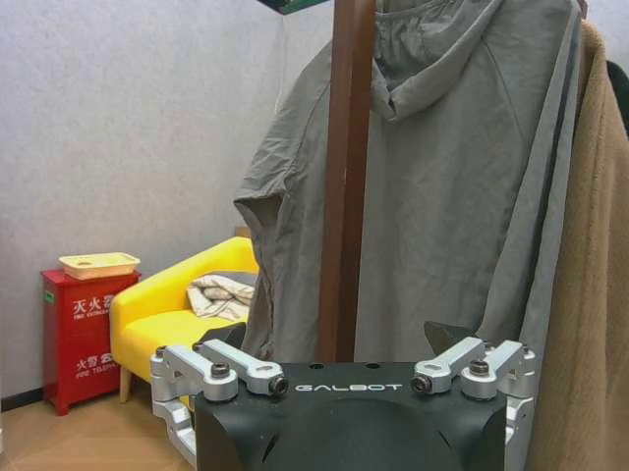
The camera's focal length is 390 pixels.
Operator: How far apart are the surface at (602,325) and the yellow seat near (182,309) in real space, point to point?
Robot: Approx. 1.73m.
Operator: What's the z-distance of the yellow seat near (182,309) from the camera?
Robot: Approx. 1.83m.
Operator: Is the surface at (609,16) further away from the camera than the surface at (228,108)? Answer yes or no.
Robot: No.
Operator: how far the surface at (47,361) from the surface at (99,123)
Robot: Approx. 1.10m.
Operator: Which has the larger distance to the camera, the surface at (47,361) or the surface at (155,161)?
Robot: The surface at (155,161).
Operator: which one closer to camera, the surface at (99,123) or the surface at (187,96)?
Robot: The surface at (99,123).
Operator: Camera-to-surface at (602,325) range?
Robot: Approx. 0.39m.
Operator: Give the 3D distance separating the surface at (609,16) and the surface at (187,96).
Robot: Approx. 1.96m.
